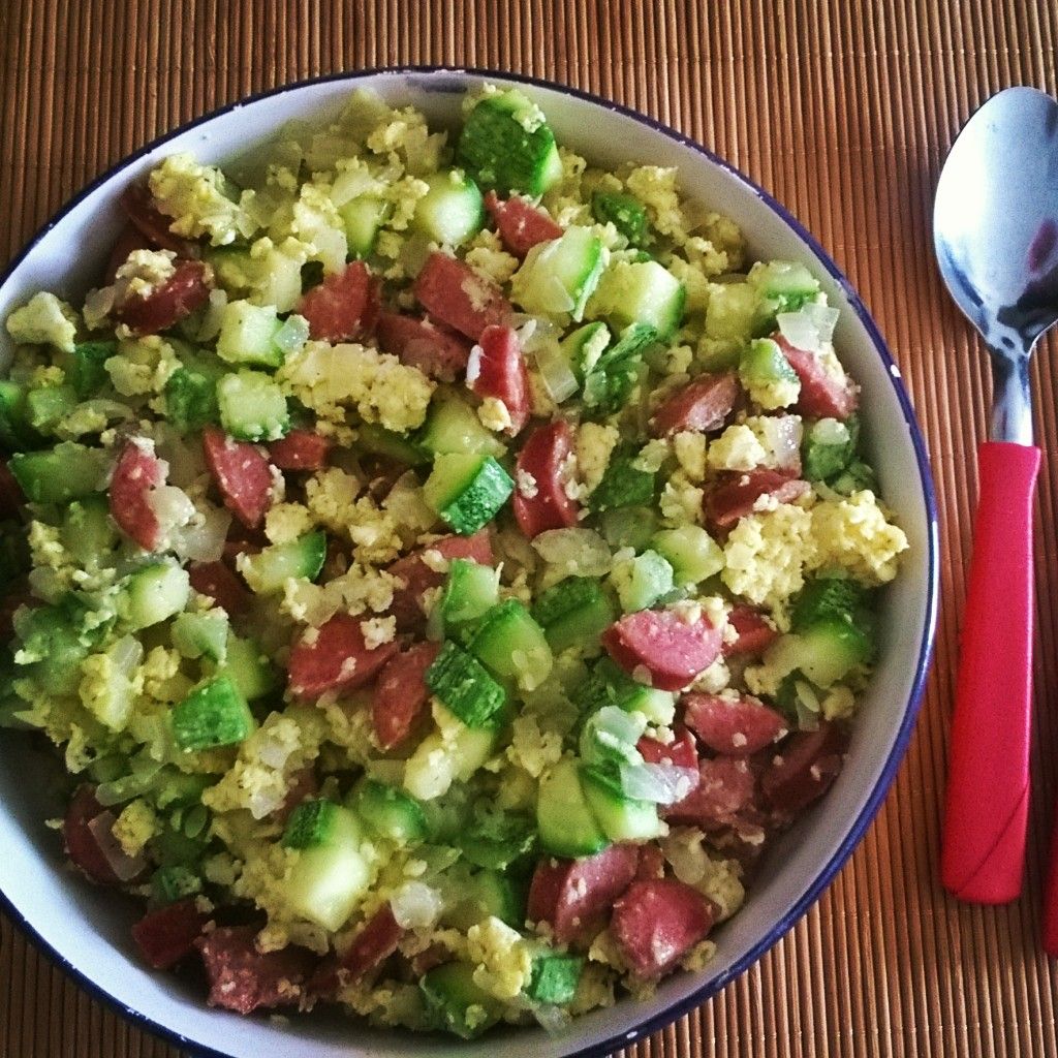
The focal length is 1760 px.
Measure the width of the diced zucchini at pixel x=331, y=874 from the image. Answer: 1.6 centimetres
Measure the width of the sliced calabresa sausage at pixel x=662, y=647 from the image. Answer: 1.7 centimetres
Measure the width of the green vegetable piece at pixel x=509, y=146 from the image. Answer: 2.2 centimetres
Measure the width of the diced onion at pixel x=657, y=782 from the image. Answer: 0.8 centimetres
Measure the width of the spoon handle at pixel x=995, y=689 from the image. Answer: 1.7 centimetres
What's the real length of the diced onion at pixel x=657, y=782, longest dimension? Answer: 1.6 centimetres
